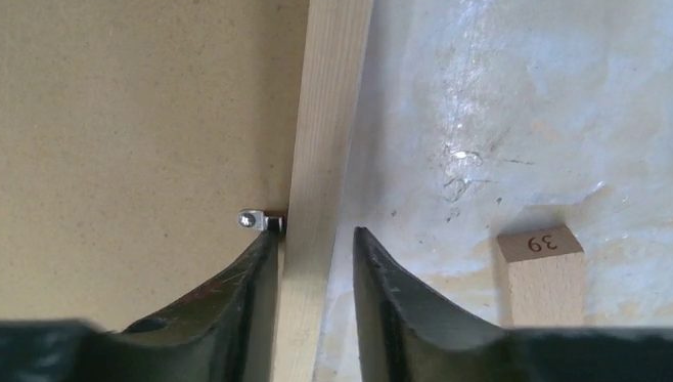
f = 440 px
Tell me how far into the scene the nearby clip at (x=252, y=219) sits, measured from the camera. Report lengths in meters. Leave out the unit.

0.151

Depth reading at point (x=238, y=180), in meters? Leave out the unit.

0.144

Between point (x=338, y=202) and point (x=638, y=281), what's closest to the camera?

point (x=338, y=202)

